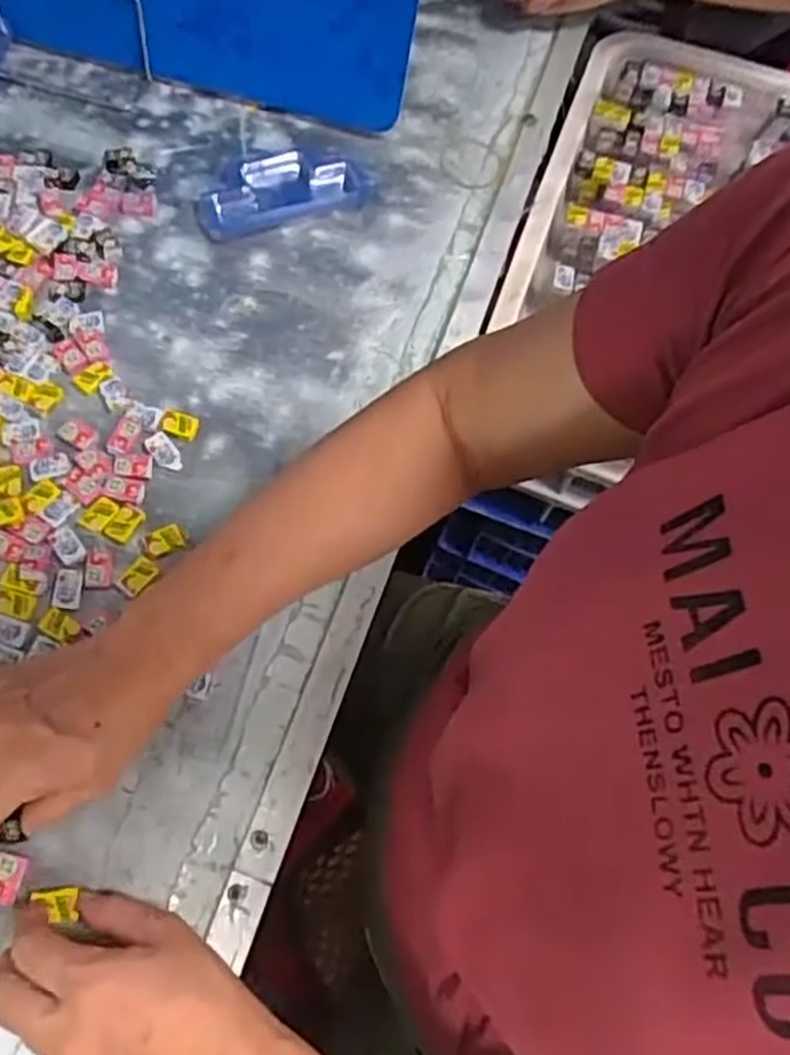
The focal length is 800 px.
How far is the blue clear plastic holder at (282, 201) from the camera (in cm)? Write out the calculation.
Opposite edges: (197, 217), (363, 170)
True size ≈ 14.7 cm
Apparent size = sqrt((363 - 197)^2 + (217 - 170)^2) = 173 px
Depth = focal length * true size / apparent size = 800 * 14.7 / 173 = 68.0 cm
